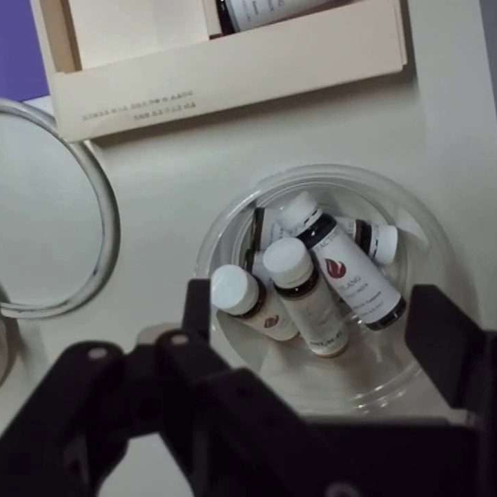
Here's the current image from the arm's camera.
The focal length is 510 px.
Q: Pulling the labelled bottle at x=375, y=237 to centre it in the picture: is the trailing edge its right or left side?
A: Right
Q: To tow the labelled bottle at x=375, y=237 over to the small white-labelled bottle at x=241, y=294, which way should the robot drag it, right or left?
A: Left
